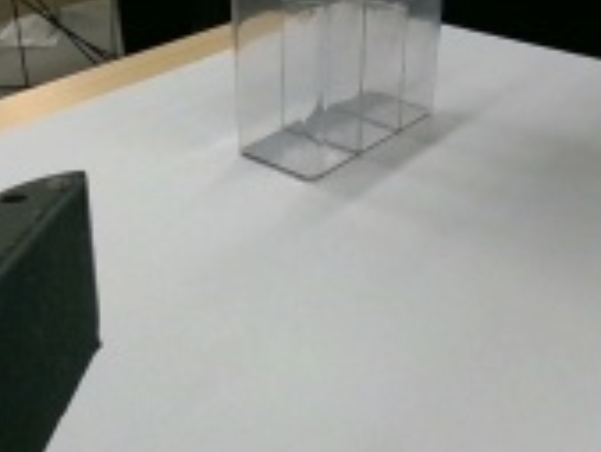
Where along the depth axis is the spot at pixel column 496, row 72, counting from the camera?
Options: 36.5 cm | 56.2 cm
56.2 cm
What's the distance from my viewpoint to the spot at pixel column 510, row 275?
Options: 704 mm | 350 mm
350 mm
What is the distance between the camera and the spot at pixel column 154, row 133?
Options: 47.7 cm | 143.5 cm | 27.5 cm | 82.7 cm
47.7 cm
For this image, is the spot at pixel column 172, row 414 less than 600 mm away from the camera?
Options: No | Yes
Yes
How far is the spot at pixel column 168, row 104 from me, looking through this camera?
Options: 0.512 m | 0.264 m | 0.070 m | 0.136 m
0.512 m
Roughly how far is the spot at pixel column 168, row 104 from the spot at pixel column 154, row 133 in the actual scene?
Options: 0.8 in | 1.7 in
1.7 in
